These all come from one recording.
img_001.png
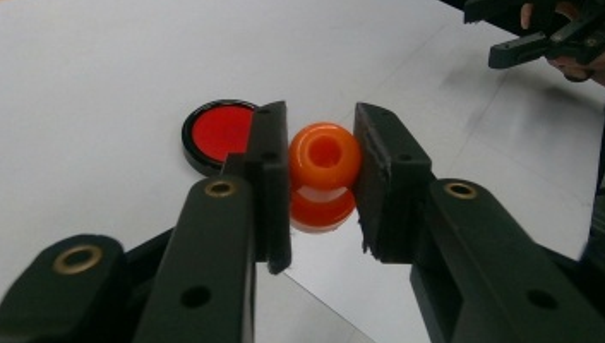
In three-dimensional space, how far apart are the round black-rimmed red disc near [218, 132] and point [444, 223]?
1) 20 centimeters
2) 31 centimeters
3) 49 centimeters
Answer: 1
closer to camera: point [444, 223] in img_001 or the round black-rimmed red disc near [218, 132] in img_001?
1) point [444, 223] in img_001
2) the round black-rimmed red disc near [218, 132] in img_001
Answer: 1
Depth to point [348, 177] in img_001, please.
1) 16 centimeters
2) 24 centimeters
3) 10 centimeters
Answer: 3
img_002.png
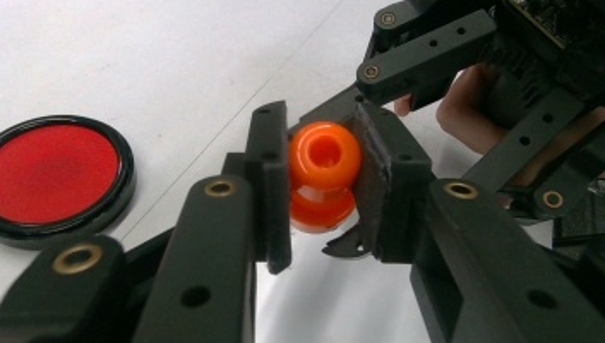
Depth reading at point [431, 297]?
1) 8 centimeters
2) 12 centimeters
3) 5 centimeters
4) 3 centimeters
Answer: 1
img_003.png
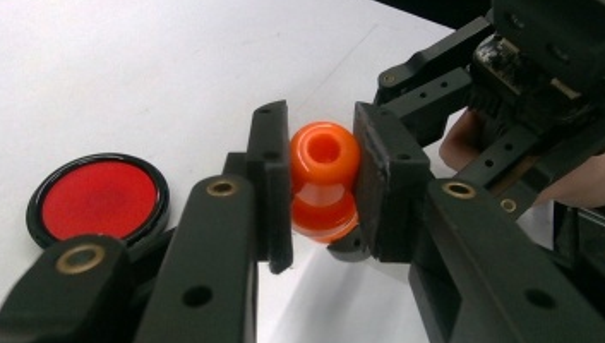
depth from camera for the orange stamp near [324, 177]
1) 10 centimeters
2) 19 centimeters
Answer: 1
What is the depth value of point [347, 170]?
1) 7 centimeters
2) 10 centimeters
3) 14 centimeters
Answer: 2
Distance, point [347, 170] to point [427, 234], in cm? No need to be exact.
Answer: 3 centimeters.
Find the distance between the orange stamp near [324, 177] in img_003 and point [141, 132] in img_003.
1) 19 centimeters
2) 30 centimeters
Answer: 1
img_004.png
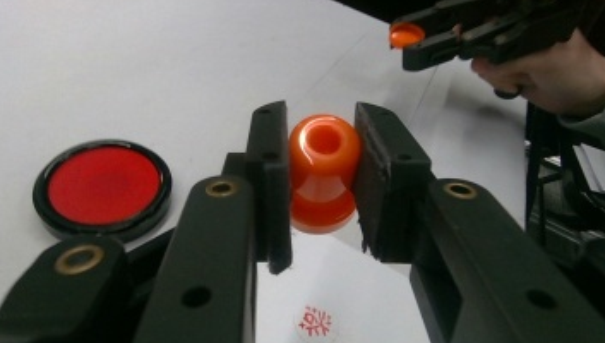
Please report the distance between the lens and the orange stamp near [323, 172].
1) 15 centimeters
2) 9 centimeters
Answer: 2
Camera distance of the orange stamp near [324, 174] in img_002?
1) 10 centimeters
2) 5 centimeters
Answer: 1
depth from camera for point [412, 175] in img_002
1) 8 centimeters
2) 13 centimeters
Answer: 1
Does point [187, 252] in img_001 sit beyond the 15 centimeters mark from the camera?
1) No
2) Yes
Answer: 1
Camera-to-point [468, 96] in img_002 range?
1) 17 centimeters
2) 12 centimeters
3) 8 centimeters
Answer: 1
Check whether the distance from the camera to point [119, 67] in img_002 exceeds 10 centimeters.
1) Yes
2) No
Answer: 1
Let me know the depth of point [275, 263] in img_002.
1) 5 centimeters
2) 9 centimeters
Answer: 2
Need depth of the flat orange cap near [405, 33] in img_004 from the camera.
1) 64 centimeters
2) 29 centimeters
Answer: 2
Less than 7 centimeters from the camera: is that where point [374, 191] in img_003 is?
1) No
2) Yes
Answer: 1
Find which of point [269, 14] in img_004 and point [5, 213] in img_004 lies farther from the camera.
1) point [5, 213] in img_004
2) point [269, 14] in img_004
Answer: 2
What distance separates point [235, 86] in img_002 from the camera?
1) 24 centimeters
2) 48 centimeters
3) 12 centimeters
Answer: 1
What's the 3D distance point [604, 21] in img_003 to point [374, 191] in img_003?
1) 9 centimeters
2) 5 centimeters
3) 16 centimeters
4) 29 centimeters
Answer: 1
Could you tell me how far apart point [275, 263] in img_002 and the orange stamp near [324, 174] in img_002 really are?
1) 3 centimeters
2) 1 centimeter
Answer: 1
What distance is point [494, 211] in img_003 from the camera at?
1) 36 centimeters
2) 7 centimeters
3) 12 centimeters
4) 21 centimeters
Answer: 2
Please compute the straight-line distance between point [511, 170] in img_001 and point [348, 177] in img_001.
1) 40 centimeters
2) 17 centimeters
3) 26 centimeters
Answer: 3
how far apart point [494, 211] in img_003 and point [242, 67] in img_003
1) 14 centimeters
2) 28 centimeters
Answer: 2
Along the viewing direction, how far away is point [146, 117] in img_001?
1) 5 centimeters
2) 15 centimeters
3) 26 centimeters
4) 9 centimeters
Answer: 3
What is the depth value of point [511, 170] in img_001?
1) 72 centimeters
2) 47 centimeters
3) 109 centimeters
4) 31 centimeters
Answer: 4
